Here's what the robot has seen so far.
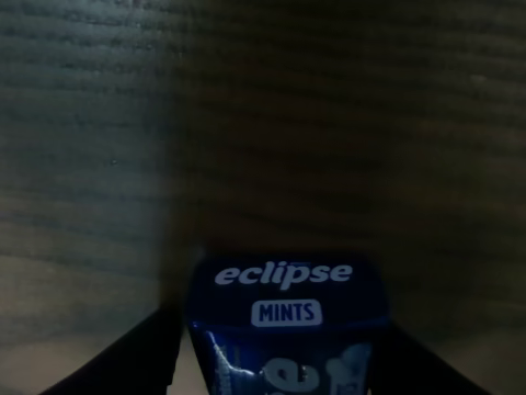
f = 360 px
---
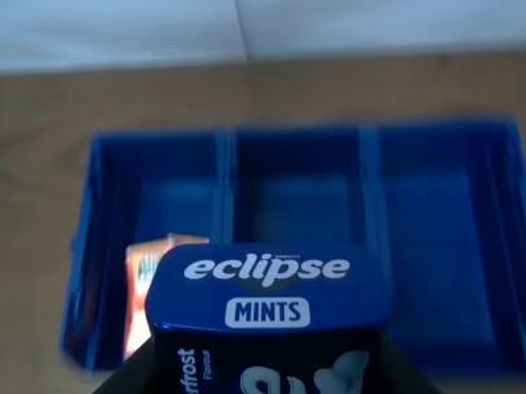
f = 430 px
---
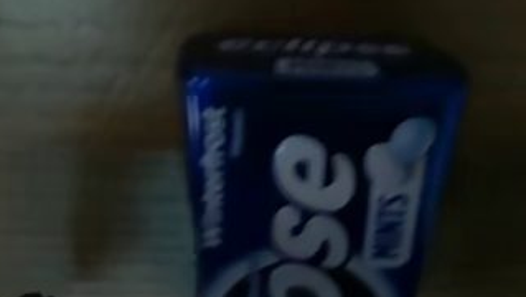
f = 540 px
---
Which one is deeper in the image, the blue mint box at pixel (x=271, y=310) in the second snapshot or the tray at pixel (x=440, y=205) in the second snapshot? tray
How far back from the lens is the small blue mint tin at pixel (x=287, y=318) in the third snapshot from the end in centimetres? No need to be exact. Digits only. 7
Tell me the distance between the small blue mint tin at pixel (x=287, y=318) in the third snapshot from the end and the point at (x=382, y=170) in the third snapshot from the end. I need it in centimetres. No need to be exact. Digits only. 3
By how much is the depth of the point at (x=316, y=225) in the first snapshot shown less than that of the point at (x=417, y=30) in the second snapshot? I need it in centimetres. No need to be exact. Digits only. 29
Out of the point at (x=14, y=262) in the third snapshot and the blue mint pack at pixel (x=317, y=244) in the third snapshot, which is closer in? blue mint pack at pixel (x=317, y=244) in the third snapshot
